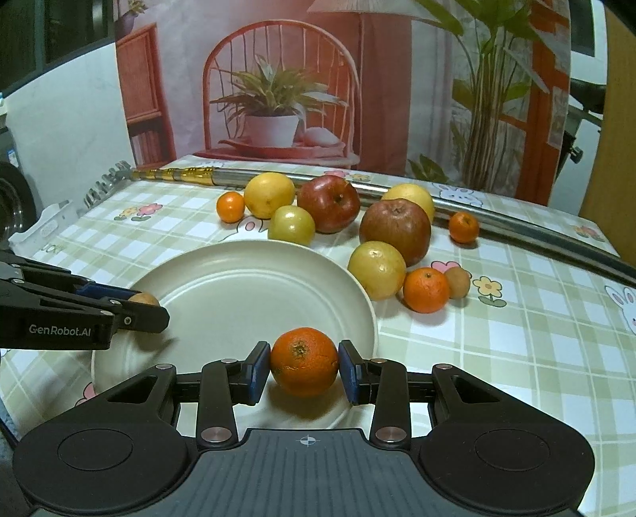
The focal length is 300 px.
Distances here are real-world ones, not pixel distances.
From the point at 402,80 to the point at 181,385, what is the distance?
26.89 inches

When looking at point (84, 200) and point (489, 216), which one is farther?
point (84, 200)

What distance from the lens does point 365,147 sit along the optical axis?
650 millimetres

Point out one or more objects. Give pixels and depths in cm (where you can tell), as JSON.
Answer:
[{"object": "tan fruit", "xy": [144, 299]}, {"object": "orange tangerine", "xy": [305, 366], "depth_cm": 12.1}, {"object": "small brown fruit", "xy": [457, 281], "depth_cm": 22.5}]

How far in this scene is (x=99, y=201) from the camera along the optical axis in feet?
1.768

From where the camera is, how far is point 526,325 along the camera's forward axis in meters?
0.204

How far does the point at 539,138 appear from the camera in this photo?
477 millimetres

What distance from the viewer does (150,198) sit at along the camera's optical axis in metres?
0.441

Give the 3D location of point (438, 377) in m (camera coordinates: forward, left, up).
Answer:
(0.082, -0.040, -0.031)

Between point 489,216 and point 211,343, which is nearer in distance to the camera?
point 211,343

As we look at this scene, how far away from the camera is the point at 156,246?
324mm

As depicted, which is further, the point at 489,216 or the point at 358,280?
the point at 489,216

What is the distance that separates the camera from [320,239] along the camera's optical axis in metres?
0.315

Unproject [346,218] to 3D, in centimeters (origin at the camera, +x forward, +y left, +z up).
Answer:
(30.5, -4.0, 6.1)

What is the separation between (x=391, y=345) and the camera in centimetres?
20.4

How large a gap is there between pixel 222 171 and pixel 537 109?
0.686 m

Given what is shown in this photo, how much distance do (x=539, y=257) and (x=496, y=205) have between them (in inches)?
5.74

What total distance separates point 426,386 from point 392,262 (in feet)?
0.481
